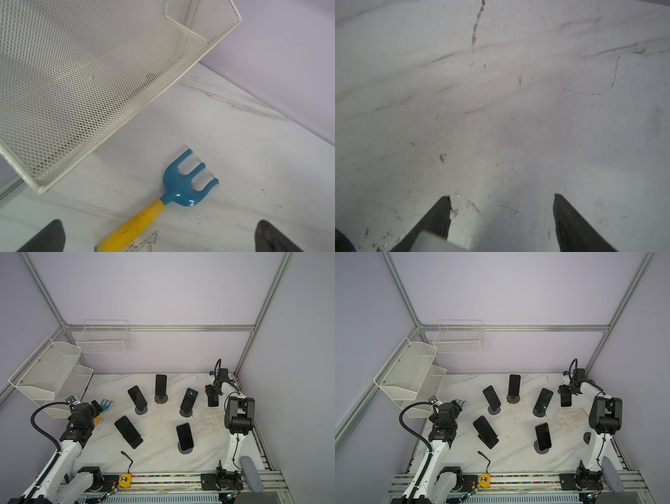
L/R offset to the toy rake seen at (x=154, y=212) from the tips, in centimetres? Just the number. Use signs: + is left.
1.0
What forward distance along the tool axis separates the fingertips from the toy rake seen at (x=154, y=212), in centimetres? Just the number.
12.1
